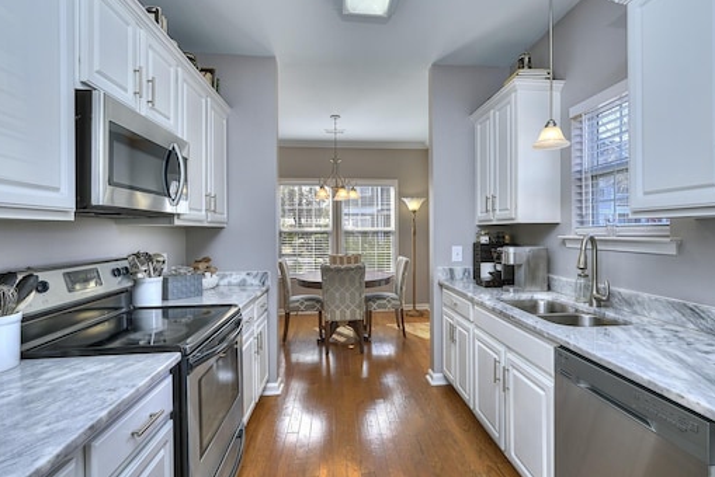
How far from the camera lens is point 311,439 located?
97.1 inches

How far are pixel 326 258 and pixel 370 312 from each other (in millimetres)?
1880

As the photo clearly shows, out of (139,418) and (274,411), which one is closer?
(139,418)

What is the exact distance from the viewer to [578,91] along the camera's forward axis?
234 cm

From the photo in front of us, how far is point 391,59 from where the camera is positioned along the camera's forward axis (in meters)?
3.21

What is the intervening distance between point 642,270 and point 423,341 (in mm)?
2997

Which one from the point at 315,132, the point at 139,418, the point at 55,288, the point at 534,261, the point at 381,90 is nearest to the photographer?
the point at 139,418

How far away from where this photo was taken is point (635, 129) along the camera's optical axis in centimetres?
146

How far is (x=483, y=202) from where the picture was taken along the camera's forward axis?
3063 millimetres

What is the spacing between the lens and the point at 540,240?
2802 mm

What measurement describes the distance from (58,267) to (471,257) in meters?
2.71

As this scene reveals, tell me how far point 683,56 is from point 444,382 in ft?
9.00

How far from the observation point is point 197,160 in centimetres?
256

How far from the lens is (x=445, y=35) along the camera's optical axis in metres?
2.79

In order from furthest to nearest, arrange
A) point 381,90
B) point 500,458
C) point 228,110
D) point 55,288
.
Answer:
point 381,90 > point 228,110 > point 500,458 > point 55,288

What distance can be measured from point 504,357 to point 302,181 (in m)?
4.87

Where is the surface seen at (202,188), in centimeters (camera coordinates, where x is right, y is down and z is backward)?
(-99, -32, -261)

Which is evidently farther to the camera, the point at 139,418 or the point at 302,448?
the point at 302,448

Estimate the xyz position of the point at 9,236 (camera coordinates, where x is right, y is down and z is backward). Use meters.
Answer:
(-1.28, -0.01, -1.55)

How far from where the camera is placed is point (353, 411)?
9.25 ft

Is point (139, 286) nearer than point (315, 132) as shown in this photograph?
Yes

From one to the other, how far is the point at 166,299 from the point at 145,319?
0.56 m

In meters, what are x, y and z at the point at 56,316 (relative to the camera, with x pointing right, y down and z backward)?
(-1.19, 0.31, -1.65)
